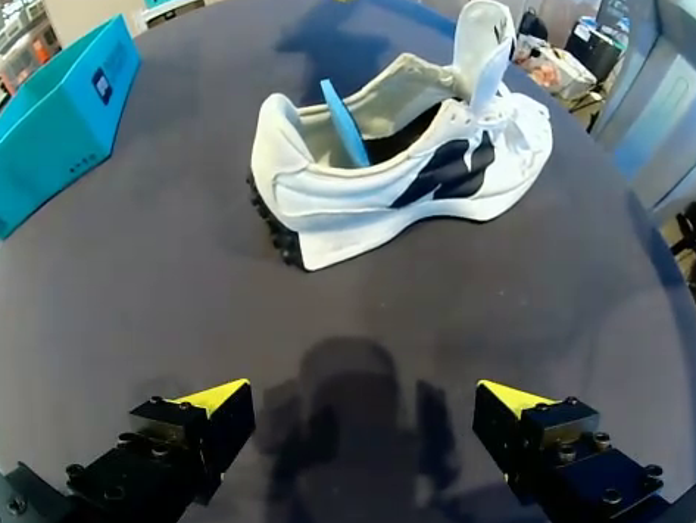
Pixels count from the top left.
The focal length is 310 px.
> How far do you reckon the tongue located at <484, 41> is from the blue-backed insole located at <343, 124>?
12.2 cm
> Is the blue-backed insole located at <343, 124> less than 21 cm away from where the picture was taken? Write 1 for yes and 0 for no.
1
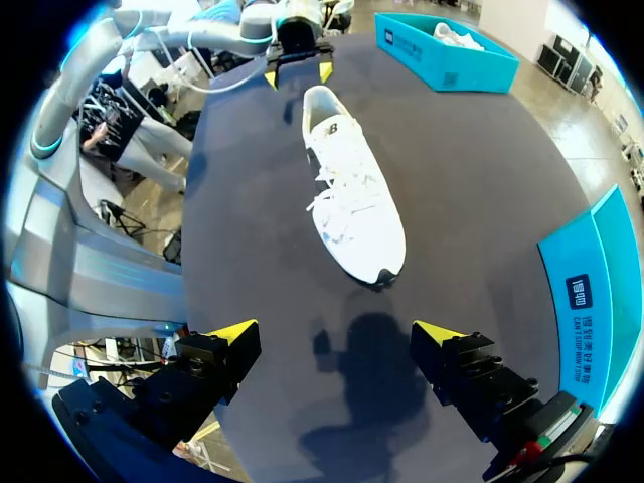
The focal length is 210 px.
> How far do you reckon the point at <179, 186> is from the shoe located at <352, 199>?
179.9 cm
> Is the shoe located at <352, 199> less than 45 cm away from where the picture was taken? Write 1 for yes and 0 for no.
1
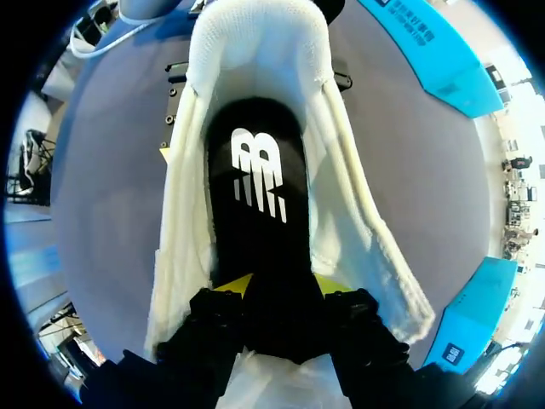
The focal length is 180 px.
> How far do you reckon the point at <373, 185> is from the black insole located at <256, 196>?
12.1 cm
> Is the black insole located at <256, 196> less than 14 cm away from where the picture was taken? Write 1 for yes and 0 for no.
1
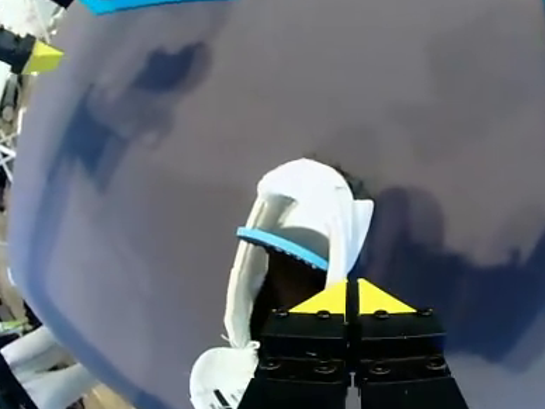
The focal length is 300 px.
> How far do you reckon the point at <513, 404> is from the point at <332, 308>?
34.4 cm
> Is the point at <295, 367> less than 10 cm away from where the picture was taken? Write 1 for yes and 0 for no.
1
